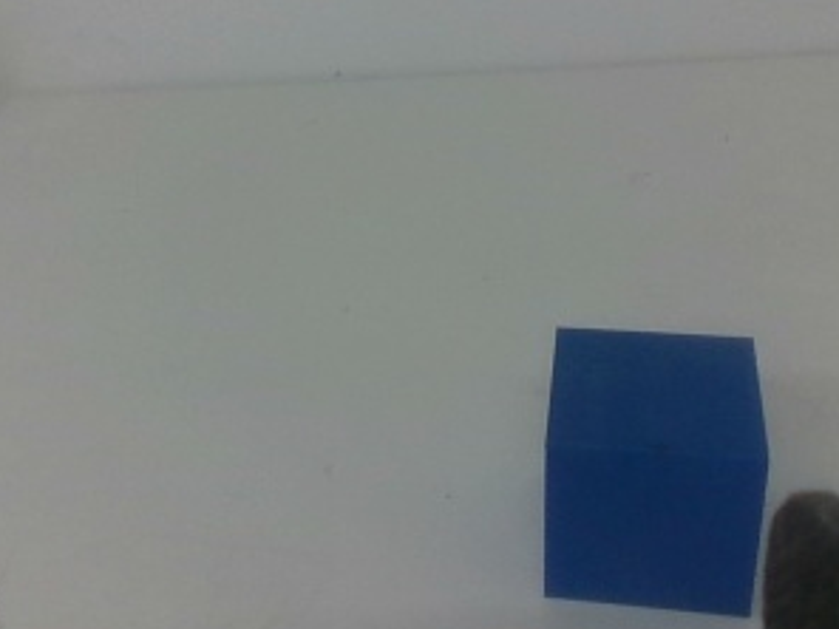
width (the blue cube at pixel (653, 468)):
5.0 centimeters.
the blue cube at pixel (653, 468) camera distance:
30.2 centimeters.
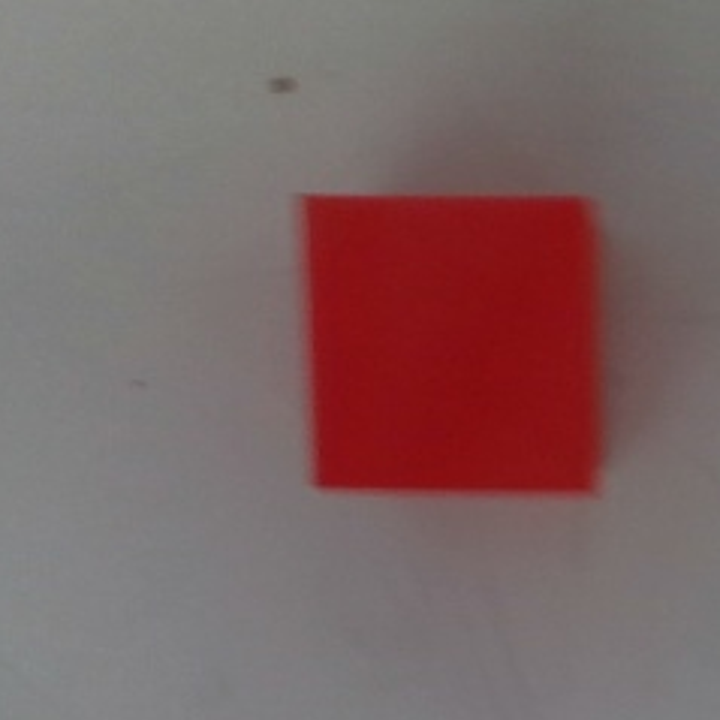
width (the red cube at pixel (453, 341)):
4.9 centimeters.
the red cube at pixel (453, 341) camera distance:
22.6 centimeters.
